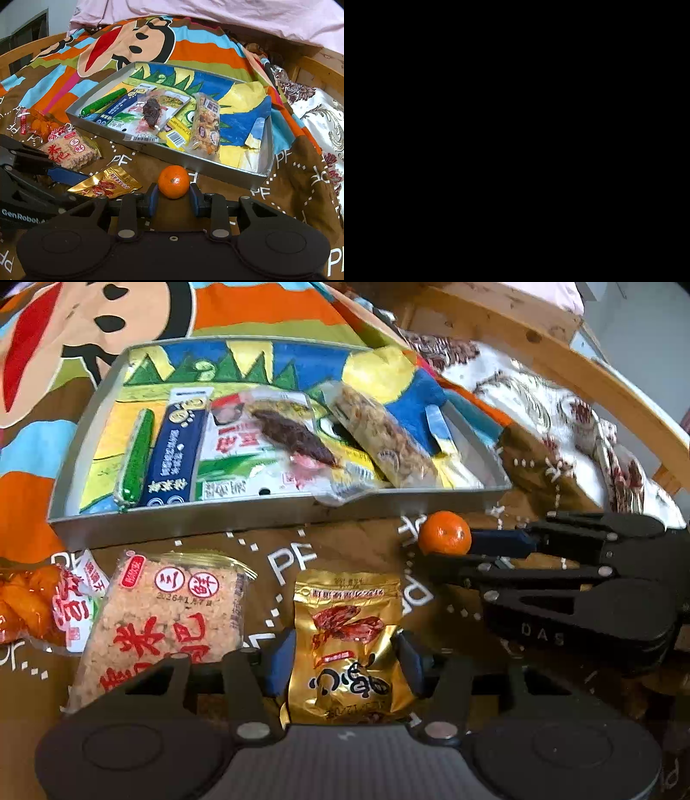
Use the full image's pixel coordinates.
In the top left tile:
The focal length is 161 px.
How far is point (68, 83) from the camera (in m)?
0.34
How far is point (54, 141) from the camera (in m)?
0.20
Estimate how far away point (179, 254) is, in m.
0.04
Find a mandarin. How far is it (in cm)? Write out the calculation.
Pixel: (174, 182)
Edges: (173, 165), (173, 199)
Span in the image = 199 - 165 = 34 px
Actual span: about 3.2 cm
Distance = focal length * actual span / span in the image = 161 * 3.2 / 34 = 15.2 cm
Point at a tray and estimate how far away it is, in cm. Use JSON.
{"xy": [215, 163], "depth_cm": 17.3}
